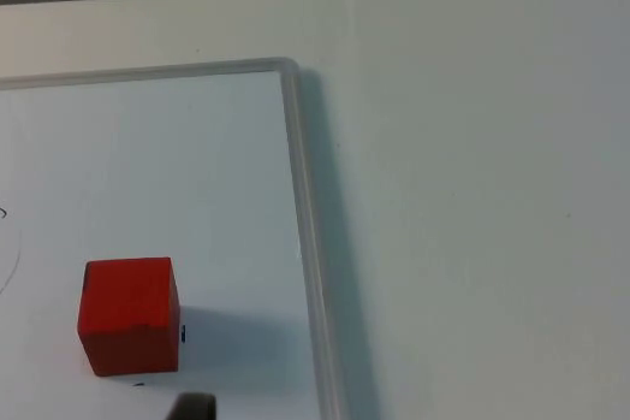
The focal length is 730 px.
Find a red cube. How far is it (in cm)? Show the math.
Position in the image: (129, 303)
Edge pixels: (125, 260), (131, 373)
Apparent size = √((131 − 125)² + (373 − 260)²) = 113 px
True size ≈ 6.6 cm
Depth = focal length × true size / apparent size = 730 × 6.6 / 113 = 42.6 cm
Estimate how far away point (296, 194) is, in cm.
52.5
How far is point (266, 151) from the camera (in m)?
0.557
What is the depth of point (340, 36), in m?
0.661
